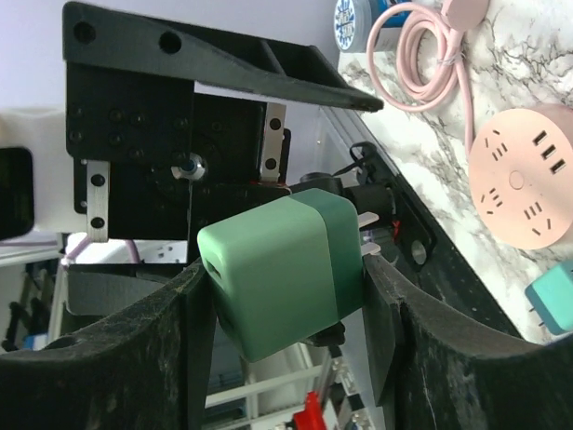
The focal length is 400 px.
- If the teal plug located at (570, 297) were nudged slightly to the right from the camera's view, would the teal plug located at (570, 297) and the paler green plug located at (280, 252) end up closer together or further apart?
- Further apart
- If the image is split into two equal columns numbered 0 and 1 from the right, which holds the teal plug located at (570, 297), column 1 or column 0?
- Column 0
